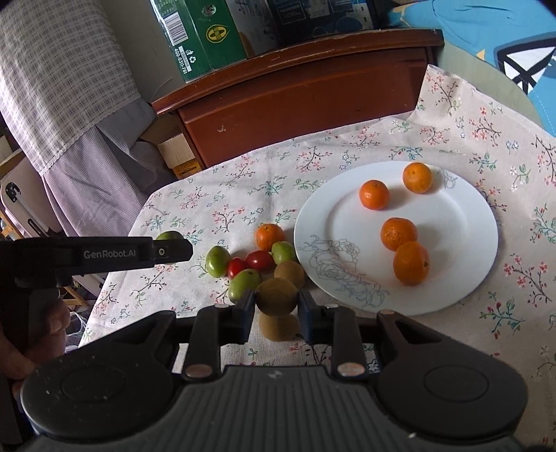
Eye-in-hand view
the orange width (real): 3 cm
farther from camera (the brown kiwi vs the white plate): The white plate
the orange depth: 26 cm
